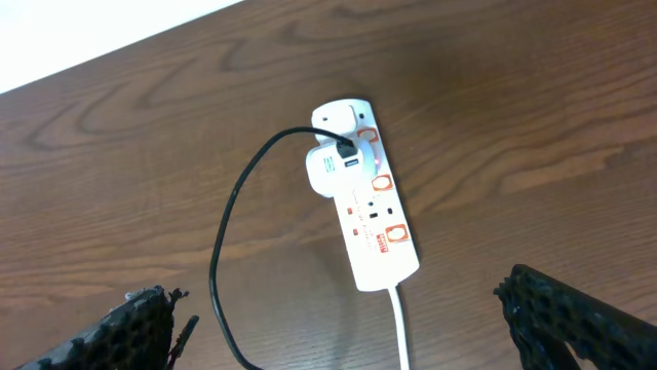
I want to know how far the surface at [578, 257] is from the camera.
1) 69.7 centimetres
2) 6.7 centimetres
3) 32.0 centimetres
4) 14.6 centimetres
3
Checking: how far is the surface at [558, 48] from my camera right now?
1) 17.7 centimetres
2) 36.7 centimetres
2
Depth of the surface at [255, 208] from the viewer?
1) 23.8 centimetres
2) 40.1 centimetres
2
Compute the depth of the surface at [639, 301] in camera coordinates.
1) 121.4 centimetres
2) 30.2 centimetres
3) 60.6 centimetres
4) 243.3 centimetres
2
